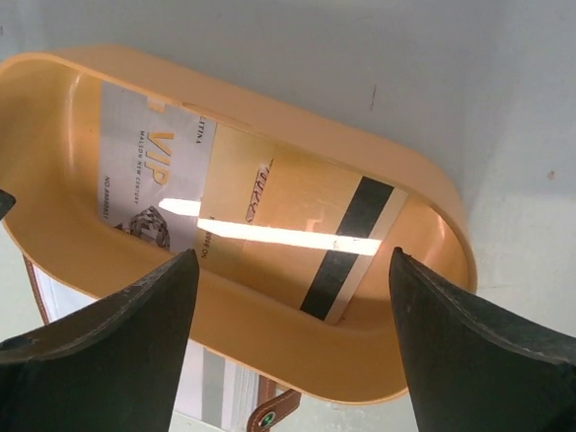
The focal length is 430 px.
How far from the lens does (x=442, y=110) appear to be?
0.15m

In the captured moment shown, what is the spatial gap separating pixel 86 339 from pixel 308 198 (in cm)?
11.6

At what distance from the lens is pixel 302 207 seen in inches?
7.16

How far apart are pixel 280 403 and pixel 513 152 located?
0.15m

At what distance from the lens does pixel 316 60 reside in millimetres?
157

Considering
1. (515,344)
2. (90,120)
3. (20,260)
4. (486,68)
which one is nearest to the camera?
(515,344)

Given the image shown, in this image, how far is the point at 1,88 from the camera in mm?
155

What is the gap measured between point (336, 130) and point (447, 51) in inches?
1.80

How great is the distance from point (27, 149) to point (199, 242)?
0.08m

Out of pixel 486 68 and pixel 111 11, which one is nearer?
pixel 486 68

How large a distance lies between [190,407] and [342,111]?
0.648ft

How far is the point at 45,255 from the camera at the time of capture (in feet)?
0.63

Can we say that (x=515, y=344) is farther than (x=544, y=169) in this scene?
No

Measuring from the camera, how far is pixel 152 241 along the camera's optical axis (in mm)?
214

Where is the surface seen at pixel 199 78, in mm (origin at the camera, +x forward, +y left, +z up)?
(166, 34, 54)

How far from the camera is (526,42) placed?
0.14m

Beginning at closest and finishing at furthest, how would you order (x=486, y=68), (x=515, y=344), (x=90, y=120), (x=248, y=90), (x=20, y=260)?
1. (x=515, y=344)
2. (x=486, y=68)
3. (x=248, y=90)
4. (x=90, y=120)
5. (x=20, y=260)

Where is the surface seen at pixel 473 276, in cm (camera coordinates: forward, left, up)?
(13.0, -5.7, -1.9)

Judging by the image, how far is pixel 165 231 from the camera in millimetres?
209

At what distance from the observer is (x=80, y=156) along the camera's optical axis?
0.20 meters

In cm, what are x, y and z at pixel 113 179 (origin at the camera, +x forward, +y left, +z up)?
(20.3, 8.2, 1.8)

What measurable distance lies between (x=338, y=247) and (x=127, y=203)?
0.342 ft

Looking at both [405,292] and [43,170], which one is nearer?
[405,292]
